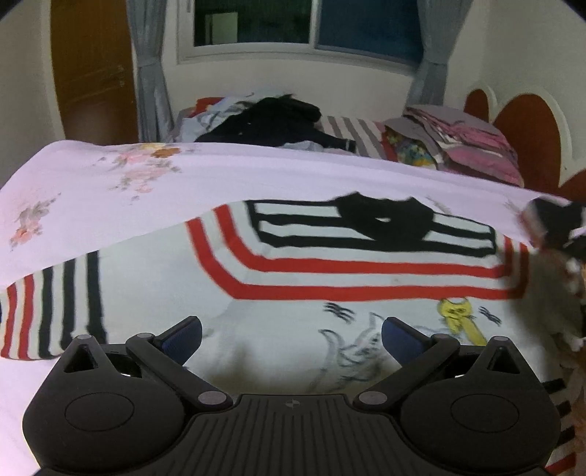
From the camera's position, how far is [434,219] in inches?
15.05

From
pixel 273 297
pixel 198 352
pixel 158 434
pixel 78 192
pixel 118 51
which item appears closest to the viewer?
pixel 158 434

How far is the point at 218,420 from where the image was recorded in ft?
0.17

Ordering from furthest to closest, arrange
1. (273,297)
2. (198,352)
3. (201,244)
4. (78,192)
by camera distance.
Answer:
(78,192) > (201,244) > (273,297) > (198,352)

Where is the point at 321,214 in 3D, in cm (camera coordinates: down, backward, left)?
(-5.4, -37.0, -3.8)

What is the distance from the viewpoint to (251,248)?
0.32 meters

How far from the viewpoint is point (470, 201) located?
44.6 cm

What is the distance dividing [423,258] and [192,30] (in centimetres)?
196.3

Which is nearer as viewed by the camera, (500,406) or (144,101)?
(500,406)

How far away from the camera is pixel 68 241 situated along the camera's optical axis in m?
0.30

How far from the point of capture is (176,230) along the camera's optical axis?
33.0 cm

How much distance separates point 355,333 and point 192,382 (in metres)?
0.21

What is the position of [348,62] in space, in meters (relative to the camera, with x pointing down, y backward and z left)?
(-1.279, -1.471, -0.371)

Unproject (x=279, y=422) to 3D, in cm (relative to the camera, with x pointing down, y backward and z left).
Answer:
(3.8, -5.3, 0.3)

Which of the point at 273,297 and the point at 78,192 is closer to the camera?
the point at 273,297

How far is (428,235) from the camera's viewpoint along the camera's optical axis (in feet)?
1.18

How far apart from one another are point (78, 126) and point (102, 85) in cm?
46.1

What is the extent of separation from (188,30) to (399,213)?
74.45 inches

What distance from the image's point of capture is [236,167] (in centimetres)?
45.3

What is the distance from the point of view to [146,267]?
28.7 cm

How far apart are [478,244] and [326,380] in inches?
12.51

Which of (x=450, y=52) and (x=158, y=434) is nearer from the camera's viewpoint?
(x=158, y=434)

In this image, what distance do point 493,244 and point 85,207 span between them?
2.179 feet
